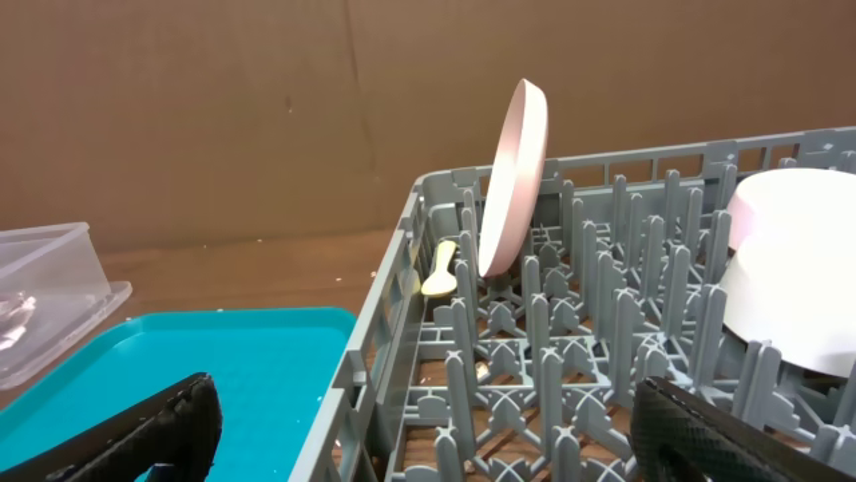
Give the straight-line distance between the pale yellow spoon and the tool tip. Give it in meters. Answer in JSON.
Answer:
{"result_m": 0.307}
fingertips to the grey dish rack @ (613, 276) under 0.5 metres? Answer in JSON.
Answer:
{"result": true}
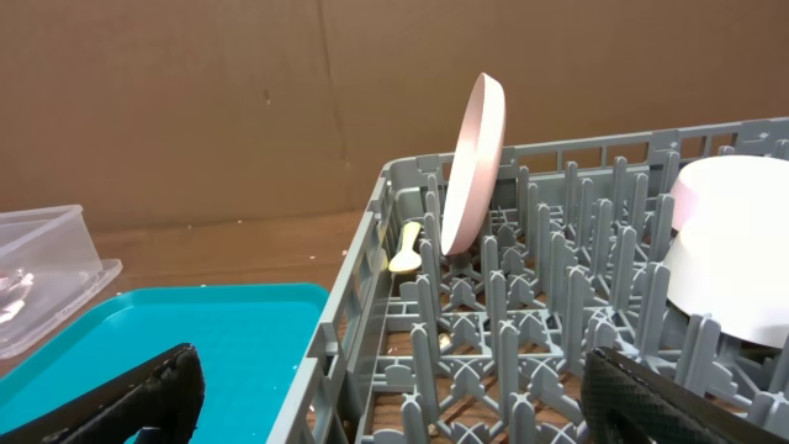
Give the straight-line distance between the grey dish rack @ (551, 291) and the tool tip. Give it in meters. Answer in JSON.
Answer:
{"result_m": 0.281}
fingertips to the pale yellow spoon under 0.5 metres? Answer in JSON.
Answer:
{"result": true}
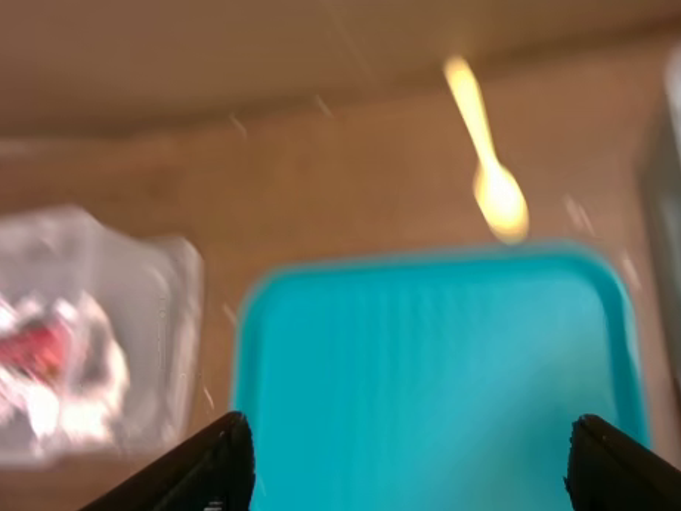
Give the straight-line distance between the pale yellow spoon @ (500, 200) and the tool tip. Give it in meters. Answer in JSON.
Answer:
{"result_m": 0.303}
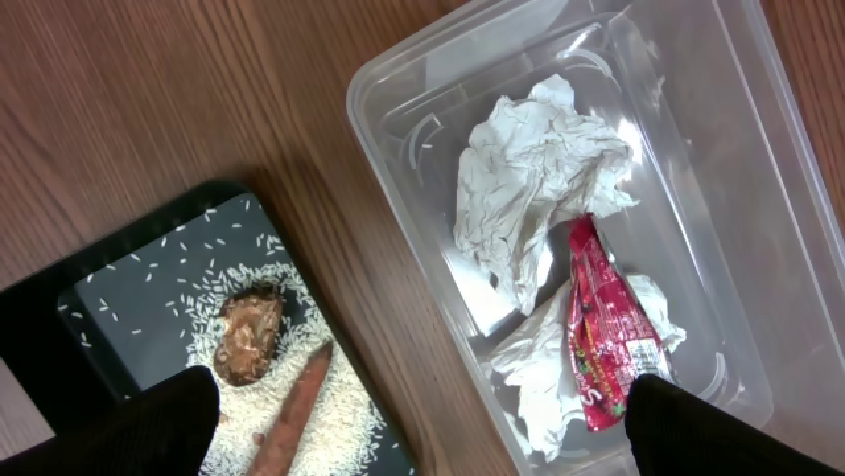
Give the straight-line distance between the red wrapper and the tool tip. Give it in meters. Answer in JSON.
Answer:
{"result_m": 0.216}
